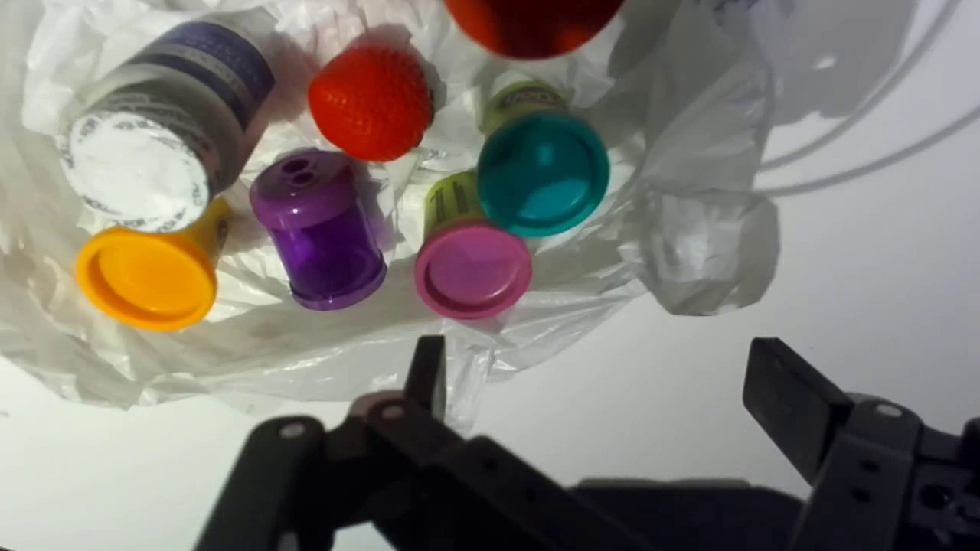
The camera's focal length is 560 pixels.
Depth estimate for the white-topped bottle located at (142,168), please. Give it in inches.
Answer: Somewhere near 6.4 inches.
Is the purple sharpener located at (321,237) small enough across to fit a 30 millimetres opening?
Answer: no
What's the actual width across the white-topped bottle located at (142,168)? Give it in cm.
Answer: Best guess: 4.8 centimetres.
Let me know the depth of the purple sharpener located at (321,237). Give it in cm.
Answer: Maybe 23.8 centimetres.
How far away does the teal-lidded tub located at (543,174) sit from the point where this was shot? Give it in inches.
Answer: I'd estimate 8.3 inches.
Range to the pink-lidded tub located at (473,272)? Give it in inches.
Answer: Roughly 9.1 inches from the viewpoint.
